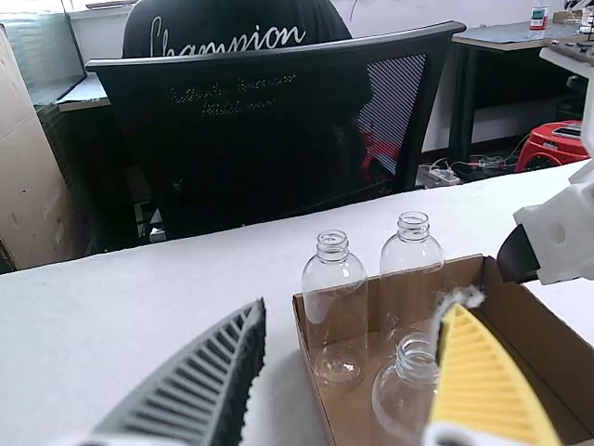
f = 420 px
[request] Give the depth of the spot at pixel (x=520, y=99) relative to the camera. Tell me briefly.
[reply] Depth: 2.07 meters.
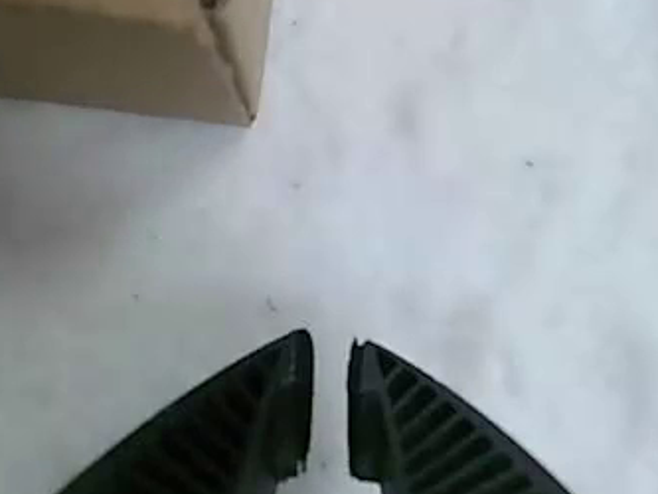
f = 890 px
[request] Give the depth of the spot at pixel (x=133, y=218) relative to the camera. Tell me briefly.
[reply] Depth: 0.16 meters.
